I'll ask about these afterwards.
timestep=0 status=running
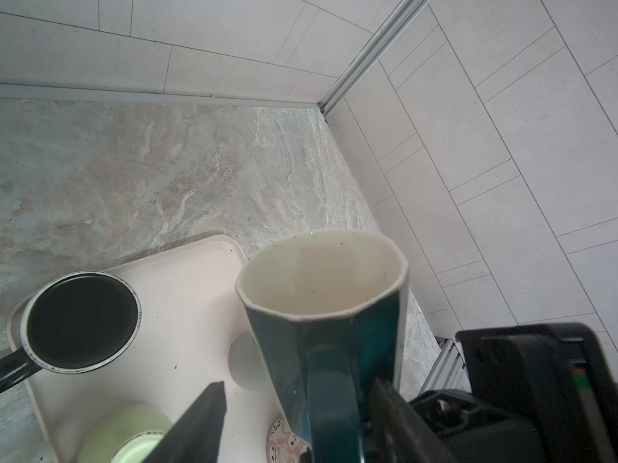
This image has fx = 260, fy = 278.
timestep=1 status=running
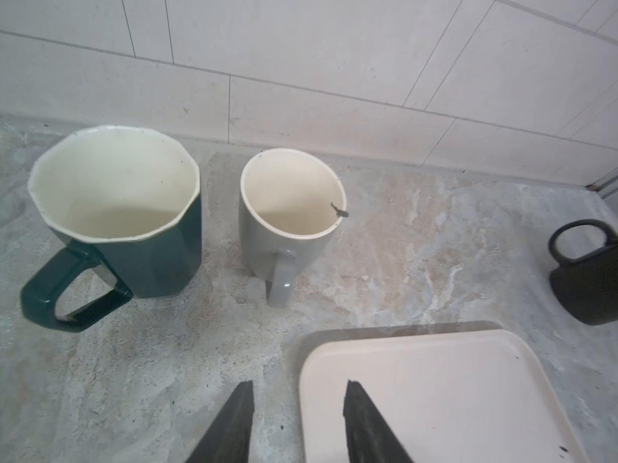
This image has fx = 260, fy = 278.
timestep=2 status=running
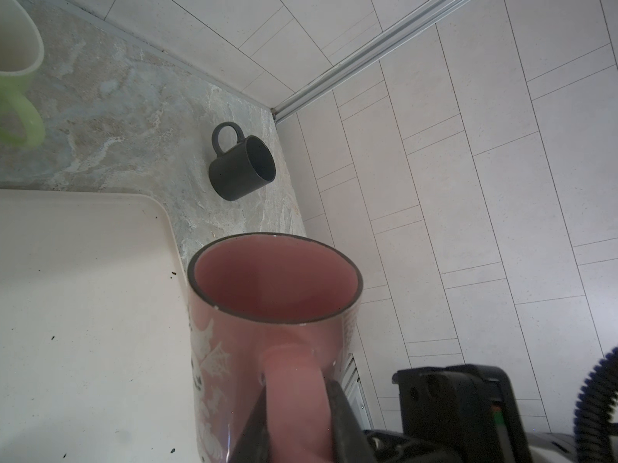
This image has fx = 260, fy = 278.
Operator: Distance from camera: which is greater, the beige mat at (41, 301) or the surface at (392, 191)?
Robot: the surface at (392, 191)
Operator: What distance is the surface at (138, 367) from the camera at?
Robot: about 29.0 centimetres
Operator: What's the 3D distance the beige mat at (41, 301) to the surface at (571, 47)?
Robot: about 92.0 centimetres
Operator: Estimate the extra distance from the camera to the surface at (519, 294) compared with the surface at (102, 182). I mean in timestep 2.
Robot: about 29.1 centimetres
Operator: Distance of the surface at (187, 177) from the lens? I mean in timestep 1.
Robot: about 17.4 centimetres
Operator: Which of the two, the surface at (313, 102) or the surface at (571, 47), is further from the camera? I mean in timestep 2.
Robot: the surface at (313, 102)
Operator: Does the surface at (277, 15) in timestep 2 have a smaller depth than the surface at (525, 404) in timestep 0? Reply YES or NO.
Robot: NO
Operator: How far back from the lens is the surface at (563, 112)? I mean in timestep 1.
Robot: about 43.9 centimetres
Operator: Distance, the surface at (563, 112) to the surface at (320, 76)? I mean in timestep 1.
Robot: about 40.6 centimetres
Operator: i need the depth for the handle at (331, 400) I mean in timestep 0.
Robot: about 7.9 centimetres
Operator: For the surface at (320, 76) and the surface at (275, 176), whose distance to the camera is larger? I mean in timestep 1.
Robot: the surface at (320, 76)
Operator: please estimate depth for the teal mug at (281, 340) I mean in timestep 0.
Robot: about 10.4 centimetres
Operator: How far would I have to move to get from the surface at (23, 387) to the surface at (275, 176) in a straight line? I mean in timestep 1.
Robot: about 23.1 centimetres
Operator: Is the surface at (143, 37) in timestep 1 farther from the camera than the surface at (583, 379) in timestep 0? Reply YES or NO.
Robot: YES
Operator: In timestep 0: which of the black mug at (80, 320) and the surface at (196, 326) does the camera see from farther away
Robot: the surface at (196, 326)
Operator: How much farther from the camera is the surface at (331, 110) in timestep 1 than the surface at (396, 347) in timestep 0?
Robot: 25.9 centimetres
